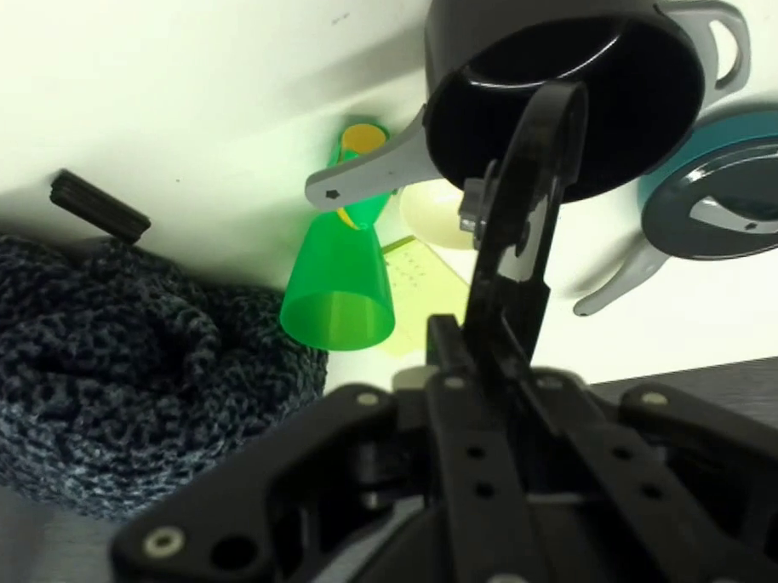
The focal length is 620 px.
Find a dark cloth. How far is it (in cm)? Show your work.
Pixel: (116, 379)
Opposite edges: (65, 506), (138, 247)
Span in the image = √((138 − 65)² + (506 − 247)²) = 269 px
Actual span ≈ 19.1 cm
Depth = focal length × actual span ÷ span in the image = 620 × 19.1 ÷ 269 = 44.0 cm
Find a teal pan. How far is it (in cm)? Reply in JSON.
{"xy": [744, 197], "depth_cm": 37.2}
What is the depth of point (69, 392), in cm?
37.6
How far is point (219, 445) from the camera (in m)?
0.395
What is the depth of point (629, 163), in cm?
30.0
